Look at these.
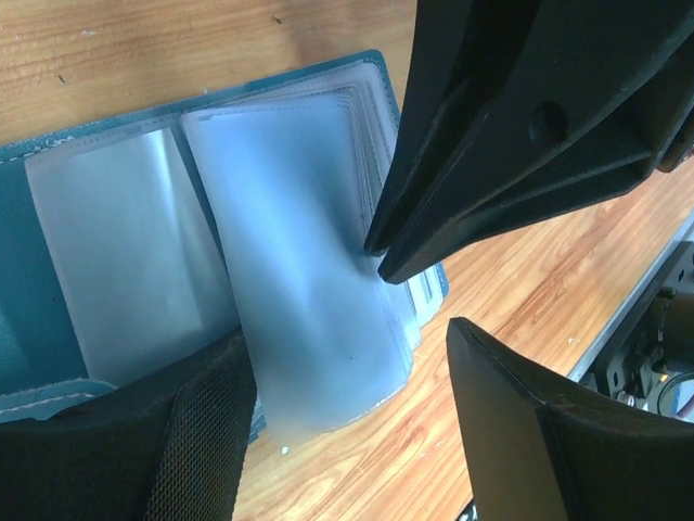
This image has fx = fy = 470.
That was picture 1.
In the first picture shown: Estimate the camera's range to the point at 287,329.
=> 0.136 m.
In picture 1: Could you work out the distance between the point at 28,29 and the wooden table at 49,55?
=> 0.006 m.
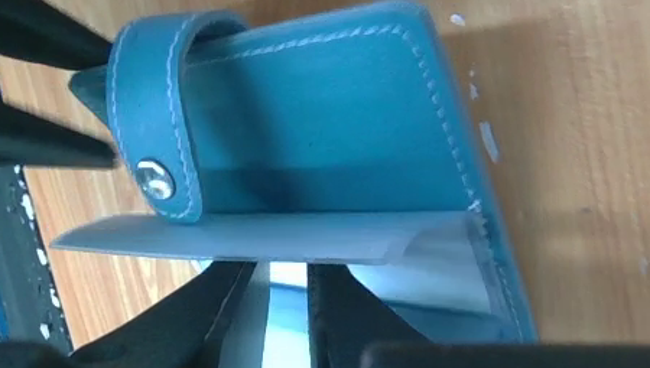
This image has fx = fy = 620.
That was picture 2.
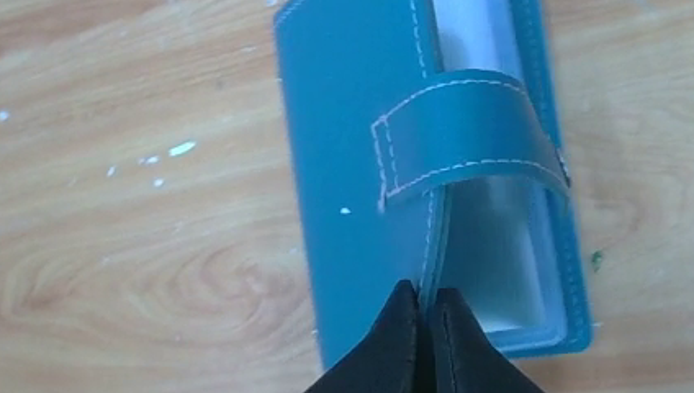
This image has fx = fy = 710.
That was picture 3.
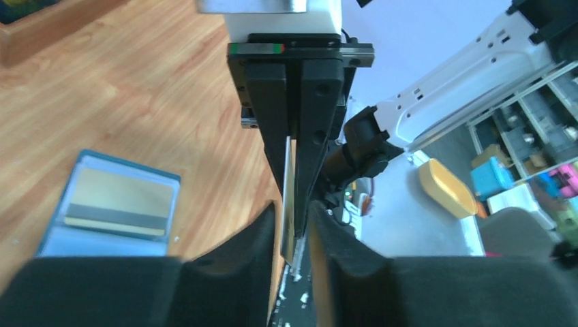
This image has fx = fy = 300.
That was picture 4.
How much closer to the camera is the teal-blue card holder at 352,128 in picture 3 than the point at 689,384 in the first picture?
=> 0.240 m.
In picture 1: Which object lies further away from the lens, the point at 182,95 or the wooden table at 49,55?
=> The point at 182,95.
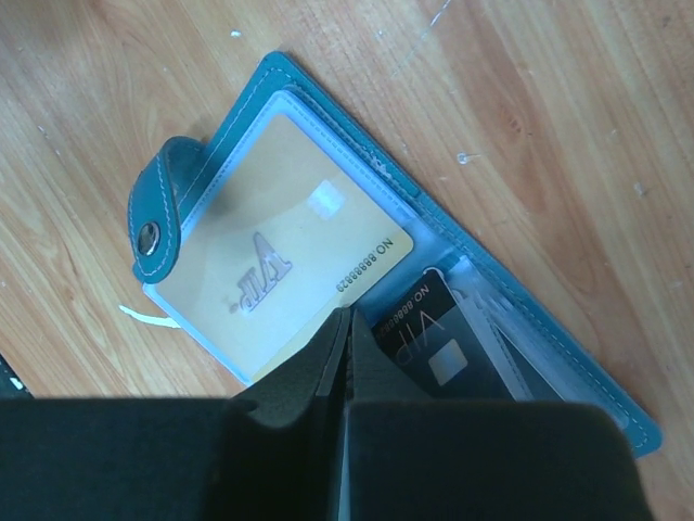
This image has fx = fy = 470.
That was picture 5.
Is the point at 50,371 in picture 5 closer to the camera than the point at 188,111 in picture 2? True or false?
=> False.
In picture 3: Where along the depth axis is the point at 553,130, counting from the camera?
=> 0.190 m.
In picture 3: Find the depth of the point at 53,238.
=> 0.247 m.
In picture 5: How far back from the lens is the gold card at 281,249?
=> 0.147 m.
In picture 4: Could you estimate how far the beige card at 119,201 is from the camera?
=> 0.286 m.
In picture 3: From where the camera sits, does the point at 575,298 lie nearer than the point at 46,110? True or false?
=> True.
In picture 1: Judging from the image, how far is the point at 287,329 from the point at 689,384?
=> 0.425 m.
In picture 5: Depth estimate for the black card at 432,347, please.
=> 0.130 m.
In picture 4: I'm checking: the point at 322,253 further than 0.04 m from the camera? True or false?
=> True.
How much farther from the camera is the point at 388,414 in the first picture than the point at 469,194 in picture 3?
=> 0.030 m.
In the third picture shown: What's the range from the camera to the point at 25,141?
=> 0.254 m.
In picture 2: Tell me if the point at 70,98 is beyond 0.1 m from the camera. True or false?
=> True.
